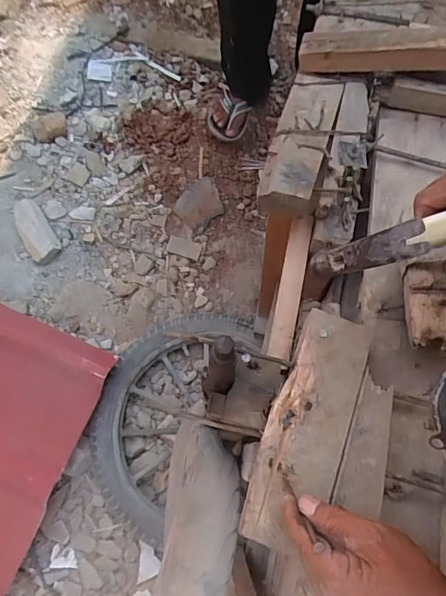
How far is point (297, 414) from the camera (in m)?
0.443
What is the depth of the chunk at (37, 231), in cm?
123.3
